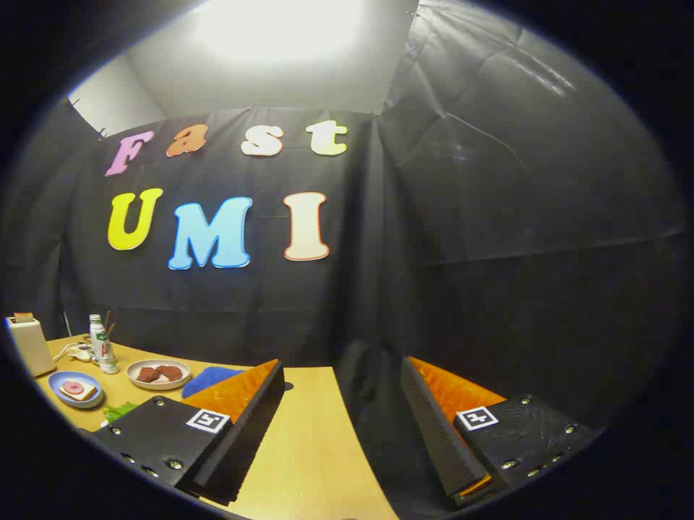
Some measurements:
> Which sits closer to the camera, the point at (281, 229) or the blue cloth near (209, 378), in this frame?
The blue cloth near (209, 378)
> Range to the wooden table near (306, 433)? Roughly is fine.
30 cm
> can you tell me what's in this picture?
a two-fingered gripper with black and orange fingers is over a wooden table with plates of food, a bottle and a white toaster, in front of black sheeting with colorful letters on it.
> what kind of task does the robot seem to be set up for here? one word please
cooking
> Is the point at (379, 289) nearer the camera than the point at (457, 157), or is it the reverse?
The point at (457, 157)
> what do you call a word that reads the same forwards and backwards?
it's called a palindrome.
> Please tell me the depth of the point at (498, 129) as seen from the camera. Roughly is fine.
42 cm
